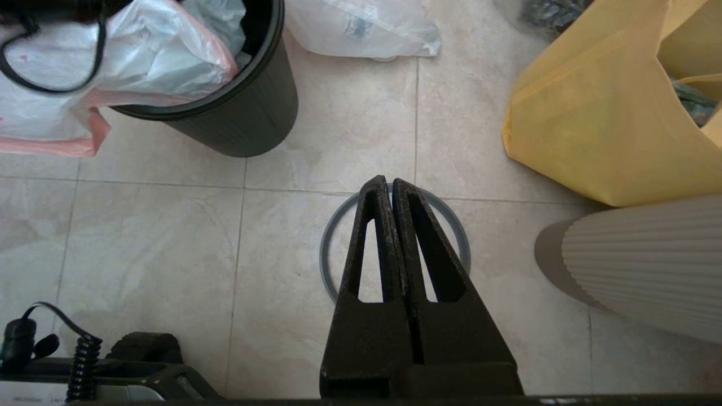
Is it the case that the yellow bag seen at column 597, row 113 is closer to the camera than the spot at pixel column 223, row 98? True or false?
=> false
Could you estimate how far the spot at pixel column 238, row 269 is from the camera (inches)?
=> 24.7 in
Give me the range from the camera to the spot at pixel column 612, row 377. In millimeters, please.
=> 603 mm
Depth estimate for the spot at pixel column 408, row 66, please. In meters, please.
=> 0.673 m
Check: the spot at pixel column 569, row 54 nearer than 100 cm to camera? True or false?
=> true
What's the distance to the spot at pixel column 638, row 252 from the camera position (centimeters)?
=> 40.7 cm
